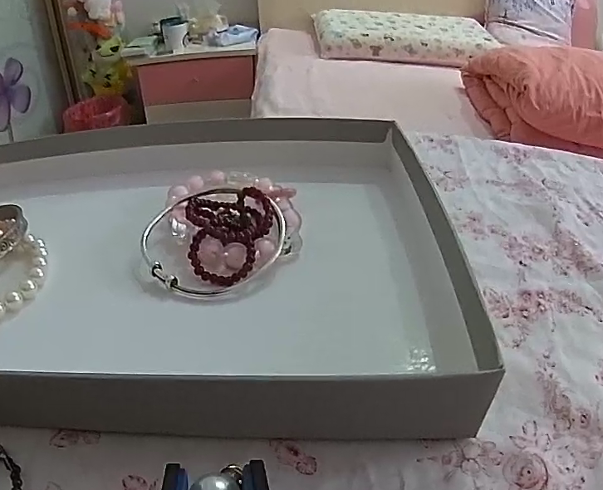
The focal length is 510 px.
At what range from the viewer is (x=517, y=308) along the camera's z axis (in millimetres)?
224

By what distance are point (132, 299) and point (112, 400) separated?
0.080 m

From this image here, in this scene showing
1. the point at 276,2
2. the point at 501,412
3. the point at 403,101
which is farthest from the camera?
the point at 276,2

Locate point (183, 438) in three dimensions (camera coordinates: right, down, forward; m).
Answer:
(-0.039, 0.065, 0.162)

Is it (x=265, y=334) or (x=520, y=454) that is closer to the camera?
(x=520, y=454)

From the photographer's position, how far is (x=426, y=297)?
0.222 metres

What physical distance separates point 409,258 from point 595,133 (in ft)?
3.179

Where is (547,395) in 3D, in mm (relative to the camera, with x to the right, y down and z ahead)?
(100, 54, 181)

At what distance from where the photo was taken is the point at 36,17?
5.892 feet

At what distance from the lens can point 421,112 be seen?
4.196ft

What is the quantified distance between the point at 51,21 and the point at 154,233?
7.083 feet

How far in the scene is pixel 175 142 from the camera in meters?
0.317

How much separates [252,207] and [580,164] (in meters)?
0.282

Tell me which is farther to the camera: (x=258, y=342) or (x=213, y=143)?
(x=213, y=143)

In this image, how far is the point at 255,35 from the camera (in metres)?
1.904

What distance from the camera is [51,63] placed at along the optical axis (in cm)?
195.7

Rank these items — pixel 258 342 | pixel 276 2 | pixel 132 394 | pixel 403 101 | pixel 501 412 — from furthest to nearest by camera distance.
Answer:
pixel 276 2, pixel 403 101, pixel 258 342, pixel 501 412, pixel 132 394

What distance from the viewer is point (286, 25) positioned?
1.983 metres

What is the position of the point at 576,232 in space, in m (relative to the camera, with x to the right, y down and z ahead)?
(0.168, -0.015, 0.282)

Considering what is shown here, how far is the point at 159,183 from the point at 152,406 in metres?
0.187

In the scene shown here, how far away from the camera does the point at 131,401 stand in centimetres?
14.7

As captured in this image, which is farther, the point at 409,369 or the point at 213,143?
the point at 213,143

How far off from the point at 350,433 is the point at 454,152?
0.861 feet
